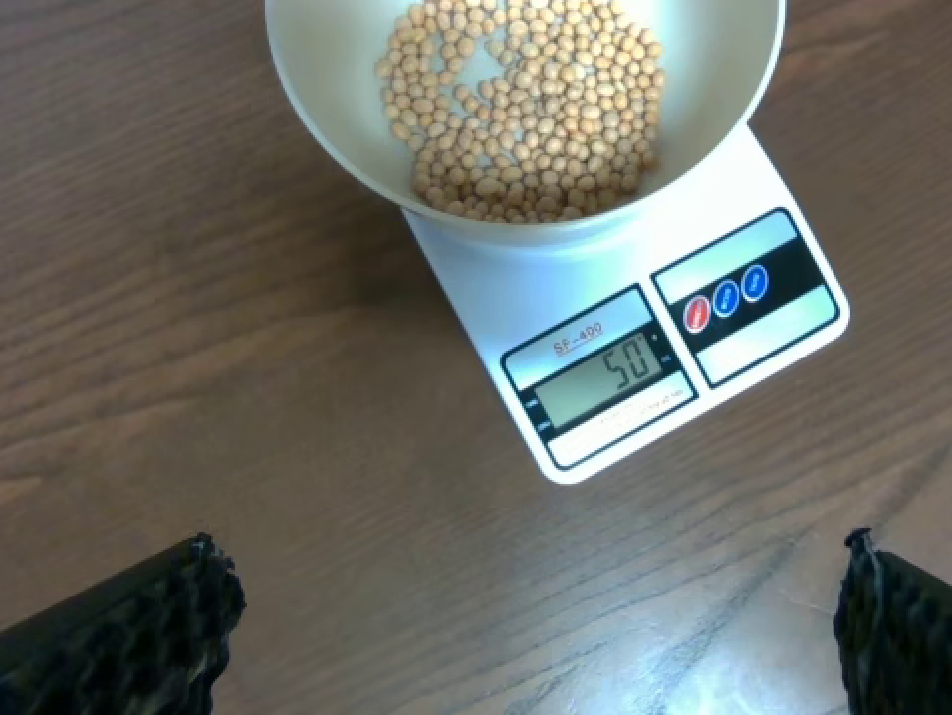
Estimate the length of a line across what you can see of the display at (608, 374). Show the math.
Physical size ≈ 5.0 cm
Edges: (546, 409), (651, 352)
Size in the image = √((651 - 546)² + (409 - 352)²) = 119 px
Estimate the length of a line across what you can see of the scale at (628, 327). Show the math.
Physical size ≈ 15.1 cm
Edges: (480, 354), (788, 190)
Size in the image = √((788 - 480)² + (354 - 190)²) = 349 px
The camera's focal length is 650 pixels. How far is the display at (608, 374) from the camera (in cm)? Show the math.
Distance from the camera = focal length · physical size / size in the image = 650 · 5.0 / 119 = 27.3 cm
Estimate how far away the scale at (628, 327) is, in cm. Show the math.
Distance from the camera = focal length · physical size / size in the image = 650 · 15.1 / 349 = 28.1 cm
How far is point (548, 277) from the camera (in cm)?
27.3
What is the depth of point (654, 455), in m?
0.283
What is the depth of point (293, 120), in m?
0.308
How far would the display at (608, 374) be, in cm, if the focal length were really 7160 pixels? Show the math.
Distance from the camera = focal length · physical size / size in the image = 7160 · 5.0 / 119 = 300.8 cm
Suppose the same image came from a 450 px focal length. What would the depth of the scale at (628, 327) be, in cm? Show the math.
Distance from the camera = focal length · physical size / size in the image = 450 · 15.1 / 349 = 19.5 cm
